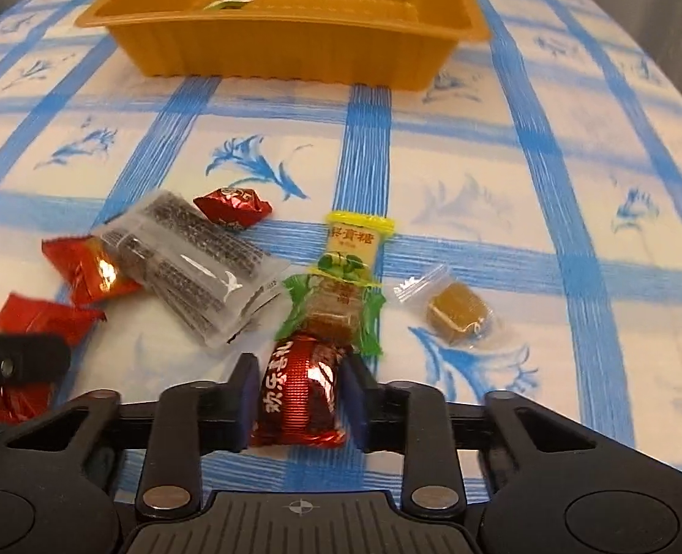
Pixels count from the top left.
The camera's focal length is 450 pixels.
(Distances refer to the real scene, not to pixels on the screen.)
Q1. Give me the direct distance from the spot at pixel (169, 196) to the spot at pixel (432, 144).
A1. Approx. 0.153 m.

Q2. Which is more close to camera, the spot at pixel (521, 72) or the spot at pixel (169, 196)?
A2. The spot at pixel (169, 196).

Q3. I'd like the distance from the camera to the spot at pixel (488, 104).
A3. Approx. 0.294 m.

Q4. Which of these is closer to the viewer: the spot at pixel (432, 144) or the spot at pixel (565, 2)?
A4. The spot at pixel (432, 144).

